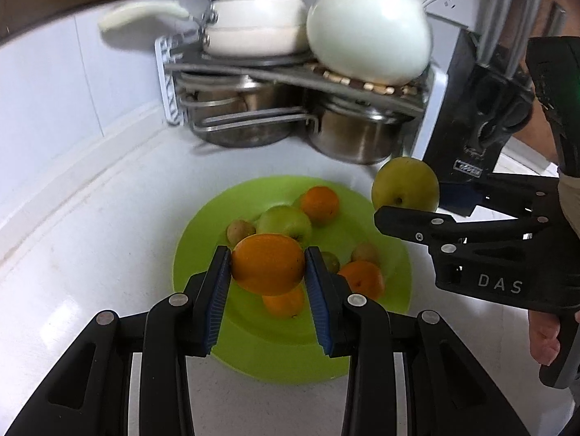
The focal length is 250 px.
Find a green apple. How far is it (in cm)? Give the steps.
Pixel: (284, 222)
Endpoints: (260, 215), (311, 230)
Span in pixels = √((311 − 260)² + (230 − 215)²) = 53 px
Physical span ≈ 4.7 cm
Depth = focal length × physical span / span in pixels = 250 × 4.7 / 53 = 22.2 cm
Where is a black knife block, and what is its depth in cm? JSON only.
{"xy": [470, 124], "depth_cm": 21.1}
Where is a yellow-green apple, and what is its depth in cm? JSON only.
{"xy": [405, 183], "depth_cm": 14.4}
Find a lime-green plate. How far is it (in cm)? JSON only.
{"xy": [205, 239], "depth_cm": 23.7}
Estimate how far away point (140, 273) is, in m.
0.219
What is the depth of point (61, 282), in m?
0.195
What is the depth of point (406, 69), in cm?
21.6
